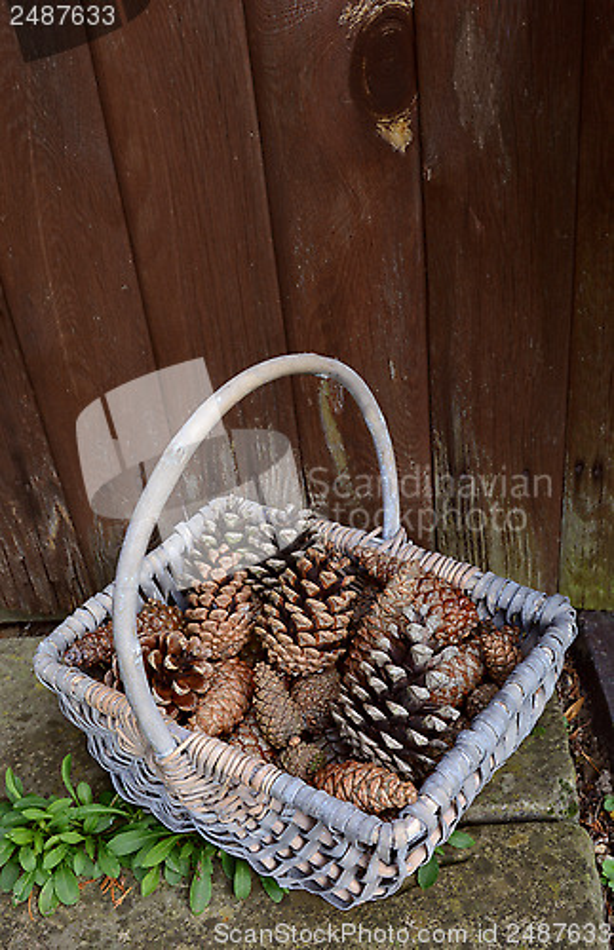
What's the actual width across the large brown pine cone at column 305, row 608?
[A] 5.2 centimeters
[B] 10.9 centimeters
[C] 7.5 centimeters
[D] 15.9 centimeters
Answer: C
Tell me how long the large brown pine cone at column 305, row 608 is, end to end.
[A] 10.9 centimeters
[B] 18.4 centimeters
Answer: A
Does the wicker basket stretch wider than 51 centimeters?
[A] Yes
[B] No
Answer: B
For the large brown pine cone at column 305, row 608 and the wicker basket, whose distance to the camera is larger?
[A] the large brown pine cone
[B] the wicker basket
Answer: A
